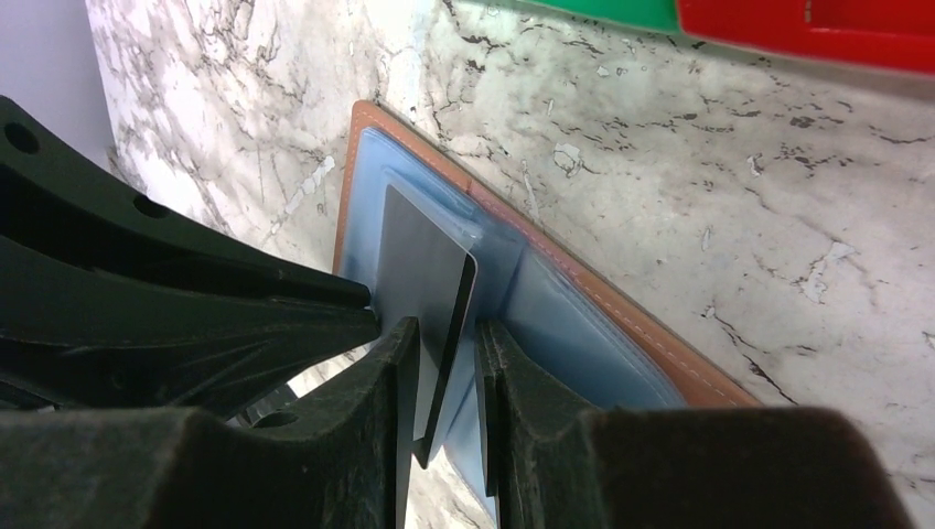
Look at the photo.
Compared with the fingertips, the brown cover seen at 706,386 sits off to the side by 6 centimetres to the right.
